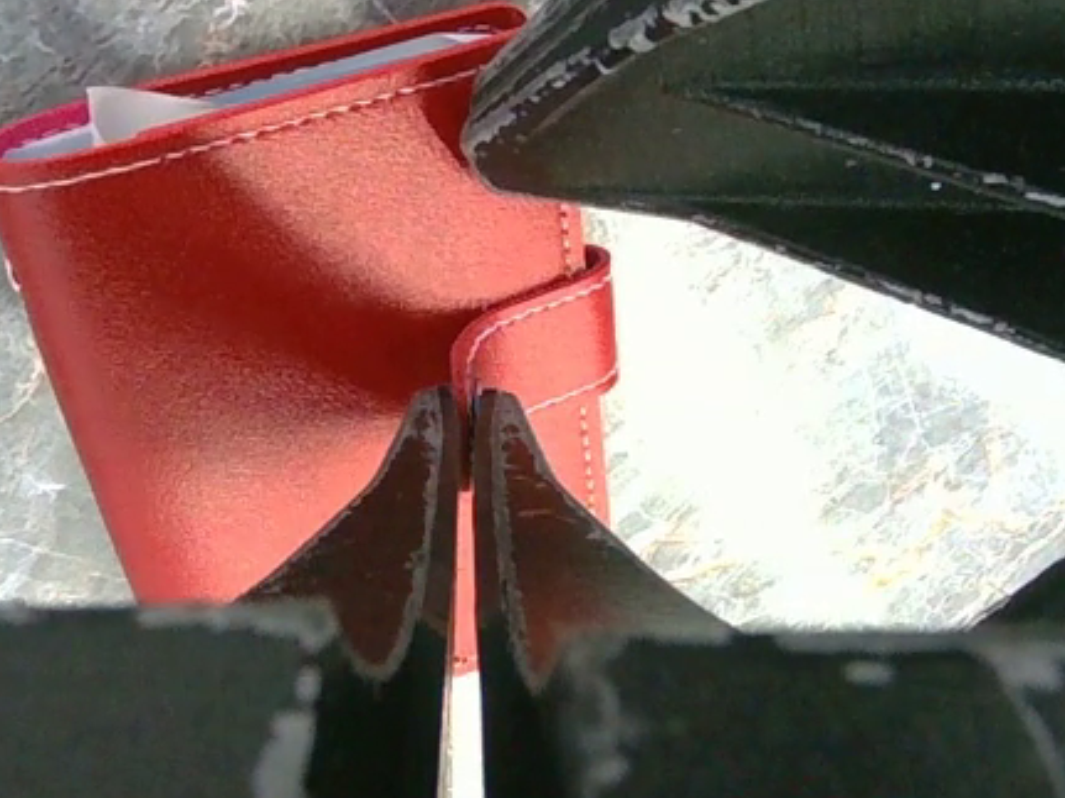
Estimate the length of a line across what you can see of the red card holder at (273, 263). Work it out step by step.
Actual size ≈ 7.5 cm
Edge pixels: (51, 376), (594, 248)
Apparent size = sqrt((594 - 51)^2 + (376 - 248)^2) = 558 px
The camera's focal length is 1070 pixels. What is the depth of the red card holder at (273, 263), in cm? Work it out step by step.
Distance = focal length * actual size / apparent size = 1070 * 7.5 / 558 = 14.4 cm
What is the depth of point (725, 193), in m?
0.126
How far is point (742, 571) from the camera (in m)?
0.230
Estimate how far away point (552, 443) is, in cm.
16.1
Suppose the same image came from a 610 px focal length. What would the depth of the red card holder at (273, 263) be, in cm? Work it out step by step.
Distance = focal length * actual size / apparent size = 610 * 7.5 / 558 = 8.2 cm
